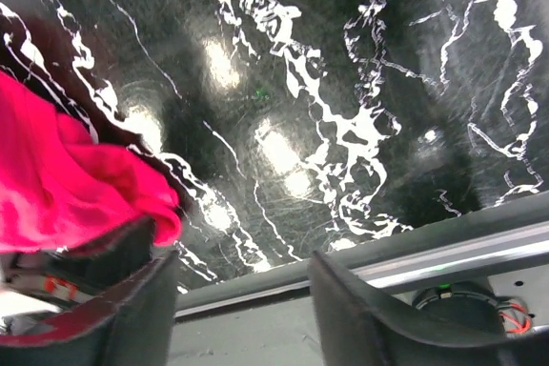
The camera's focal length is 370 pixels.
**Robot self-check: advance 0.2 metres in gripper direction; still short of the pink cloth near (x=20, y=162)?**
No

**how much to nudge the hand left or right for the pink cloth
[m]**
0.158 metres to the left

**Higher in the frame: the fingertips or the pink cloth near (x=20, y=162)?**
The pink cloth near (x=20, y=162)

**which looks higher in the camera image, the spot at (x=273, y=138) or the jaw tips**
The spot at (x=273, y=138)

